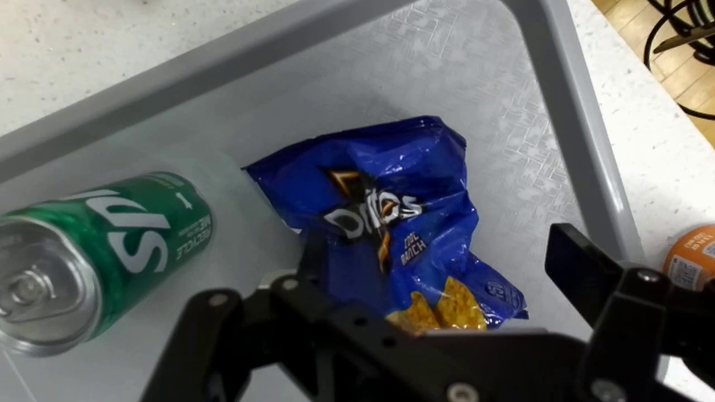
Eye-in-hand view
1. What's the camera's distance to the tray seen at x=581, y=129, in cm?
approx. 23.7 cm
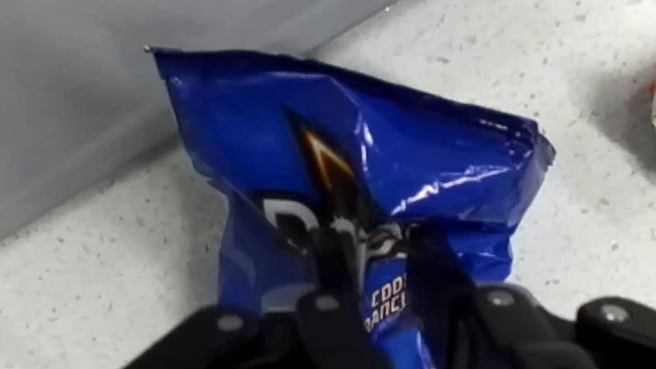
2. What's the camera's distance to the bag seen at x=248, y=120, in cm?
approx. 16.7 cm
